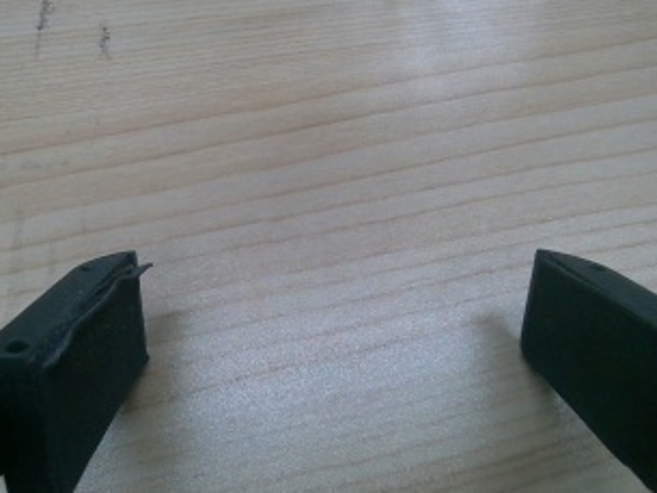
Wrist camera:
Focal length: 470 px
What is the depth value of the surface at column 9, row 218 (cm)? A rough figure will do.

11 cm

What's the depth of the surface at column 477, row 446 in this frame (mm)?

98 mm

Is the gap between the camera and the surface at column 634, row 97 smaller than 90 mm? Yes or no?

No

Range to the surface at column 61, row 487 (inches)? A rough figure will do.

2 in

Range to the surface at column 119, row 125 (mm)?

129 mm

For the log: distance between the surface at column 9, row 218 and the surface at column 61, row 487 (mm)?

81 mm

